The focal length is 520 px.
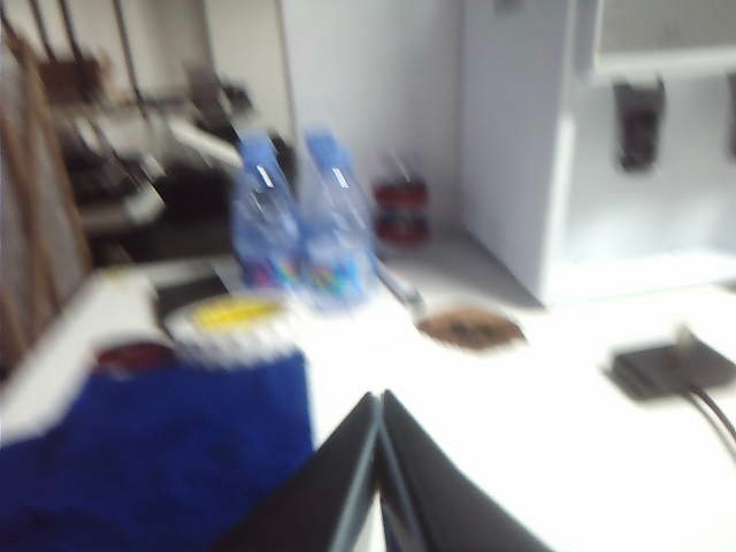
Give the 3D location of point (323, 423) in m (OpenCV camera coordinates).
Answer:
(-0.037, 0.100, 0.356)

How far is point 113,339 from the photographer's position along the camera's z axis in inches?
18.80

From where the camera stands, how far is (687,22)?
0.38 metres

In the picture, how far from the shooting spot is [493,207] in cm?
54.7

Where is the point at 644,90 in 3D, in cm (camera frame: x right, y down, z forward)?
(21.3, -15.0, 41.9)

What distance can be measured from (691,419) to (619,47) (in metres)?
0.26

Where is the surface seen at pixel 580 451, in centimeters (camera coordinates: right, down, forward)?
(12.1, 10.4, 31.5)

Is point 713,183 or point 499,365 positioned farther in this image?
point 713,183

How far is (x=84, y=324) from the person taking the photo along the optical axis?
1.658ft

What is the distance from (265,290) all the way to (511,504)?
0.33 metres

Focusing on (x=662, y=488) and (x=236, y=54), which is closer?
(x=662, y=488)

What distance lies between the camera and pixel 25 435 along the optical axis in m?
0.35

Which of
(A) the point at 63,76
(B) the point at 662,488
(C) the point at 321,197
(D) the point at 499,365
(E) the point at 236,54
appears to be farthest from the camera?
(E) the point at 236,54

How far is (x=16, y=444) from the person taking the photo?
0.34 metres

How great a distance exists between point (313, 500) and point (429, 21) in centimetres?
58.7

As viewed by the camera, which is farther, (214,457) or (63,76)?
(63,76)

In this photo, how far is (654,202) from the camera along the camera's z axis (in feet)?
1.69

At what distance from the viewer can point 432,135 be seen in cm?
61.0

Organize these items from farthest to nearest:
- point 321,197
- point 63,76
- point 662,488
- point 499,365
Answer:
point 63,76
point 321,197
point 499,365
point 662,488

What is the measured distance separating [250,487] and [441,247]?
1.259 ft

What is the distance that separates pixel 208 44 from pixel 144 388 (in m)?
2.78

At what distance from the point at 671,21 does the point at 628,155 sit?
10.3 centimetres

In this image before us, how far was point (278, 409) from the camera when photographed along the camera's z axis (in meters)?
0.37
